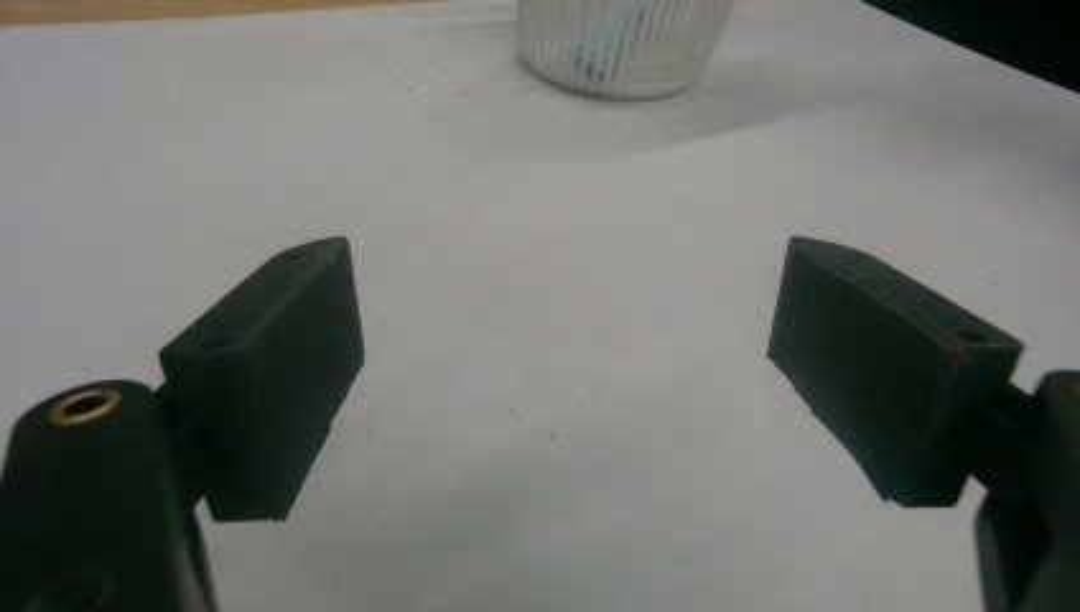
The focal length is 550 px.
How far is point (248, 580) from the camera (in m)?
0.13
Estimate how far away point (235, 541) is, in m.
0.13
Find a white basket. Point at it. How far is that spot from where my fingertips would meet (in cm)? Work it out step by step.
Where the fingertips would meet: at (564, 282), depth ~ 10.8 cm
White basket: at (617, 47), depth ~ 30.4 cm
Forward = object depth - fingertip depth = 30.4 - 10.8 = 19.6 cm
Right of the fingertips ~ 3.8 cm
Down from the fingertips ~ -13.8 cm
Distance = sqrt(forward**2 + right**2 + down**2) = sqrt(19.6**2 + 3.8**2 + (-13.8)**2) = 24.3 cm
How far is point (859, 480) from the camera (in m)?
0.17
